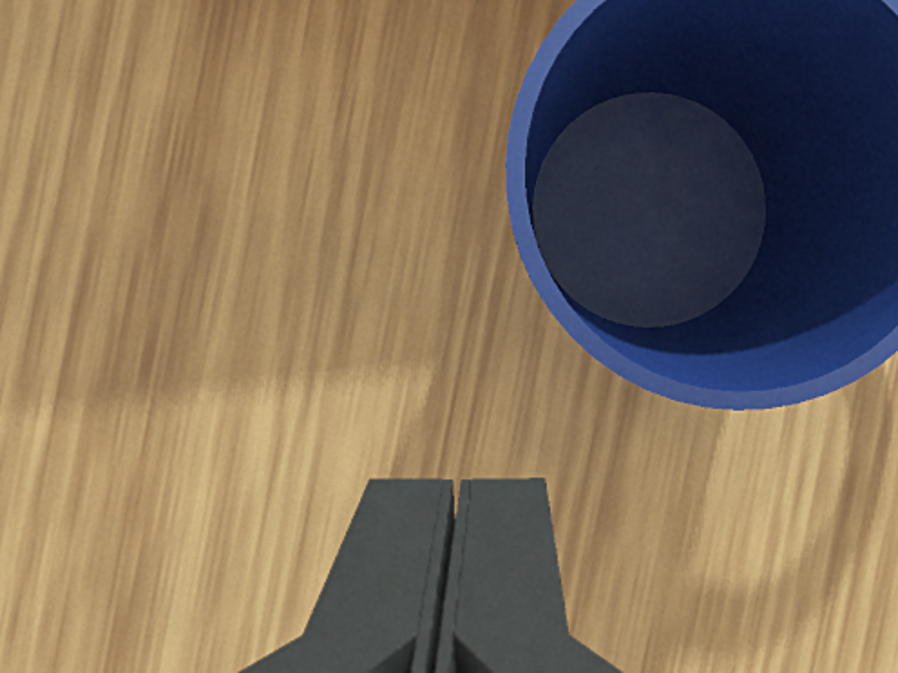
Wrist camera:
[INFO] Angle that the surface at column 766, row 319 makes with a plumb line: 3 deg
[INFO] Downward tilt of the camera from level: 85 deg
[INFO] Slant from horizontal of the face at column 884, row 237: 88 deg
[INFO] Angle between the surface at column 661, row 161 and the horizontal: 0 deg
